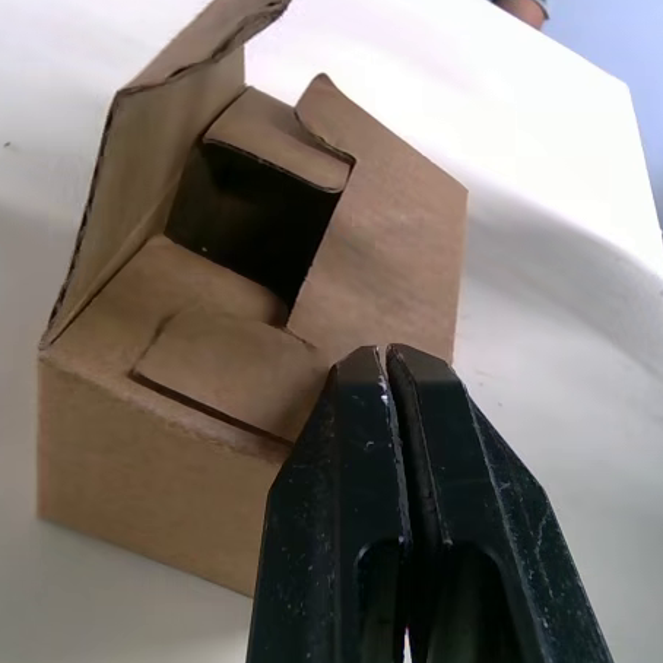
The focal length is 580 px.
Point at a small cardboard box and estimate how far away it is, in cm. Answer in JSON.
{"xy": [177, 414], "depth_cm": 8.4}
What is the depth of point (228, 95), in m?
0.128
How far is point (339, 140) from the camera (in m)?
0.140
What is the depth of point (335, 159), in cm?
13.5
